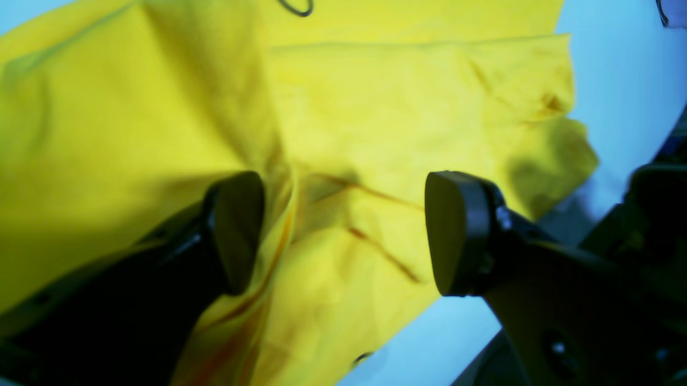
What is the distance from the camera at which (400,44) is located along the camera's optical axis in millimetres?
170

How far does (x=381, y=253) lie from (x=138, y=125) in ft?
0.43

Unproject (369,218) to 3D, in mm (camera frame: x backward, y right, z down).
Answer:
(-160, 11, 12)

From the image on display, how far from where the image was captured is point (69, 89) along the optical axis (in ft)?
0.34

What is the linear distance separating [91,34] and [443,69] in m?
0.17

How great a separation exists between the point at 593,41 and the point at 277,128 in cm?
35.0

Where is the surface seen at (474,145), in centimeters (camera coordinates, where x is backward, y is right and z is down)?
(-20.4, 8.7, -3.5)

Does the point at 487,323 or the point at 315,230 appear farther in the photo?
the point at 487,323

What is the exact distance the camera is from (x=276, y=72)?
5.36 inches

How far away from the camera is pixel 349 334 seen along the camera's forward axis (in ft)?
0.53

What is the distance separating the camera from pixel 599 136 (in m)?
0.31

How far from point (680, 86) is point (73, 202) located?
0.66 meters

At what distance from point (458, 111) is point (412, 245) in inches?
3.60

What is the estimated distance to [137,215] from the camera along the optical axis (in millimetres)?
118

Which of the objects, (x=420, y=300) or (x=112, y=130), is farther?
(x=420, y=300)

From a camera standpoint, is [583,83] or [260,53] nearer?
[260,53]

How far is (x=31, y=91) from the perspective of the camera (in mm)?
99

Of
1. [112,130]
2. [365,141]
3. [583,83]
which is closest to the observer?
[112,130]

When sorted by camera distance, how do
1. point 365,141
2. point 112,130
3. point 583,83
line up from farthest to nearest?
point 583,83, point 365,141, point 112,130

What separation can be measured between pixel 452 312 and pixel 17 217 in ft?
0.74

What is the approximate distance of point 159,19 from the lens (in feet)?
0.37

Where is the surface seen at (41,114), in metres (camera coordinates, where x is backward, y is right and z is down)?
(-0.102, -0.110, -0.029)

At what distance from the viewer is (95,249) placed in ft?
0.37
